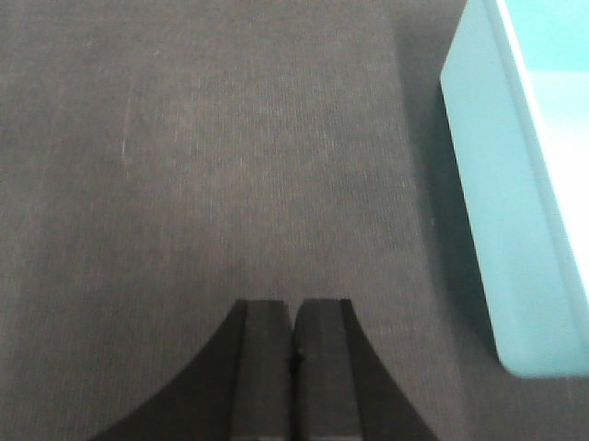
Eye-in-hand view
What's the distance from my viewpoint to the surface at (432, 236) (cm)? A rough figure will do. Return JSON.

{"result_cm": 29}

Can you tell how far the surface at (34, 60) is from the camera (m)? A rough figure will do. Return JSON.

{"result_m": 0.35}

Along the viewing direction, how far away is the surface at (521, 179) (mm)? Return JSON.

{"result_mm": 229}

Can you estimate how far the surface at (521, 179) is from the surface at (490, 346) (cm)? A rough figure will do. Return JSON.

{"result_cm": 10}

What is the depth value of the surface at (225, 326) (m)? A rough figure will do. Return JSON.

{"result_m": 0.10}

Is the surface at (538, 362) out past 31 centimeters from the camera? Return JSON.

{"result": false}

